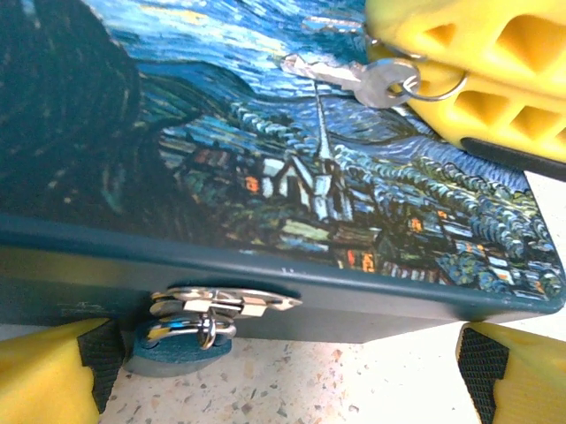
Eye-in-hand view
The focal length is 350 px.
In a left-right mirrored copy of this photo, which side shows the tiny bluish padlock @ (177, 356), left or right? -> Right
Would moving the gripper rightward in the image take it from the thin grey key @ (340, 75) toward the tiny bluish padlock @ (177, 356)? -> No
